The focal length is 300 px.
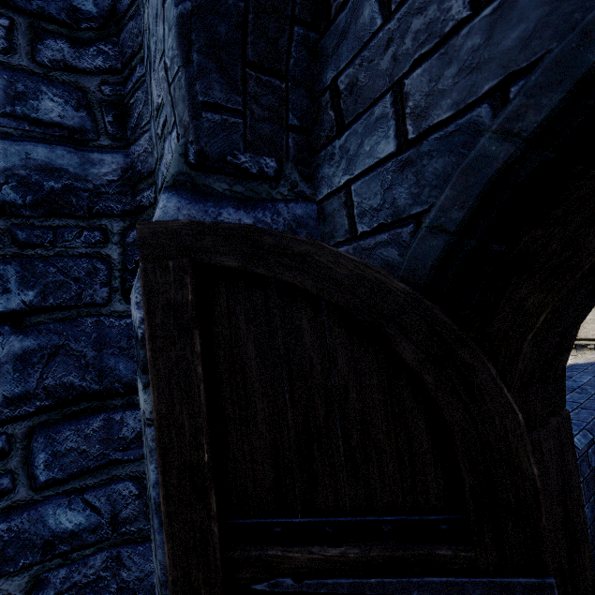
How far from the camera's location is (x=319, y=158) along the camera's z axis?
1144mm

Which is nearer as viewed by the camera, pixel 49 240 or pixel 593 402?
pixel 49 240

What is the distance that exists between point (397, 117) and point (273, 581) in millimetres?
1181

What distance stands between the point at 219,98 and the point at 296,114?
0.97ft

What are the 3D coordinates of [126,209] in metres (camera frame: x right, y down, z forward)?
(-1.25, -0.64, 2.19)

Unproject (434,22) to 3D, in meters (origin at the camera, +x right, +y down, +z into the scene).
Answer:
(0.33, -0.67, 0.73)

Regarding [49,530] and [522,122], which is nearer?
[522,122]

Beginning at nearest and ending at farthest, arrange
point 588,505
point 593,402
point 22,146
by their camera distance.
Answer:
1. point 22,146
2. point 588,505
3. point 593,402

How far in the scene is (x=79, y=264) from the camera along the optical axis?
2.09 m

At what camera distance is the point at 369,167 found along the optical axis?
0.94 meters

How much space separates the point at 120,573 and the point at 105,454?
0.80 m

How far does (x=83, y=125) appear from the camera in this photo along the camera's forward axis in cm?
218

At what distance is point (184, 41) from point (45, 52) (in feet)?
6.83

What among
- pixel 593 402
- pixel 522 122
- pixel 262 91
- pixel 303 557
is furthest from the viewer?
pixel 593 402

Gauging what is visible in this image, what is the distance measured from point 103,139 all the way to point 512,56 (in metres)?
2.53

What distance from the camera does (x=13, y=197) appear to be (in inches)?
76.3

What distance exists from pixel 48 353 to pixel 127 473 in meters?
0.97

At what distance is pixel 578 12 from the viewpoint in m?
0.52

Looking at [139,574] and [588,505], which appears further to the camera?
[588,505]

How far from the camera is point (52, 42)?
2133 mm

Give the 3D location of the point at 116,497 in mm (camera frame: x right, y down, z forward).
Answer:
(-1238, 1367, 2055)

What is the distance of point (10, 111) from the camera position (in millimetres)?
1975

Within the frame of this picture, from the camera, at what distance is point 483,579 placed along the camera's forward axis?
59 centimetres
